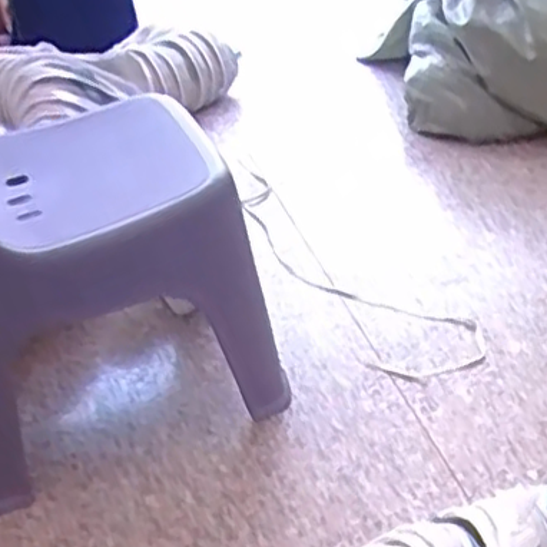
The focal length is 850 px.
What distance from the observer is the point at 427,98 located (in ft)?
5.55

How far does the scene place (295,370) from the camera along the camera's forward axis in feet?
3.80

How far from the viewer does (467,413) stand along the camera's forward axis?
108.7 cm

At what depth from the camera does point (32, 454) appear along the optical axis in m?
1.07

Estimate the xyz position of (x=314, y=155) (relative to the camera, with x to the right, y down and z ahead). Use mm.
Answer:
(82, -236, 1708)

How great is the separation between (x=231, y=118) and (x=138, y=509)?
1.03m

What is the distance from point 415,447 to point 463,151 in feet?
2.64

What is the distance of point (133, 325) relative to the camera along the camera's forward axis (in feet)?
4.15

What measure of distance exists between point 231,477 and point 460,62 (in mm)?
997

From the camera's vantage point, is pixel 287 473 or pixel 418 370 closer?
pixel 287 473

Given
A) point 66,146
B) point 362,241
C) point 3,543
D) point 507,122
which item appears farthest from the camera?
point 507,122

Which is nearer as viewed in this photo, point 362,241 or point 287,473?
point 287,473

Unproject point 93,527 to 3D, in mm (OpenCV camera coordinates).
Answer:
(-204, 290, 981)

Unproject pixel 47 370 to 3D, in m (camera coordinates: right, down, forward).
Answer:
(-0.308, 0.133, 1.189)

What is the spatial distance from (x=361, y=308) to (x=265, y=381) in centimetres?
22.5

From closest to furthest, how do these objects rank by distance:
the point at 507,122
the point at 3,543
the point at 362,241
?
the point at 3,543
the point at 362,241
the point at 507,122

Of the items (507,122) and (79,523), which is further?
(507,122)

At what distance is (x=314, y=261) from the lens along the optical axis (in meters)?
1.39

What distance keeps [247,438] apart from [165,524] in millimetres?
158

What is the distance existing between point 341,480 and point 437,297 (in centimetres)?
38.7

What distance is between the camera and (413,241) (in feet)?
4.71

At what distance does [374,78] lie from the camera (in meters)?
1.99

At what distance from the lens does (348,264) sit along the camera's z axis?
137.8 cm
